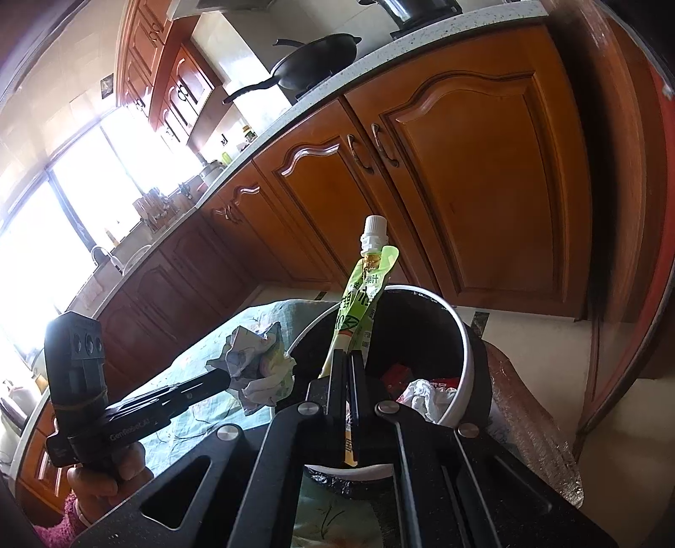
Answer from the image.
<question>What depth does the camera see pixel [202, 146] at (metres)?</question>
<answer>approx. 1.746 m</answer>
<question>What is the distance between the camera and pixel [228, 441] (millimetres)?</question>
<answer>approx. 62 mm</answer>
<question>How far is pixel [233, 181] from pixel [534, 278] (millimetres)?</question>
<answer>approx. 1111 mm</answer>
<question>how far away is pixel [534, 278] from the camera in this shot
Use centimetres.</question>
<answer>approx. 52.1 cm</answer>
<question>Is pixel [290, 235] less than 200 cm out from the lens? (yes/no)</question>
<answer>yes</answer>
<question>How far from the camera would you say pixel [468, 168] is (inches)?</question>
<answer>approx. 17.3 in</answer>
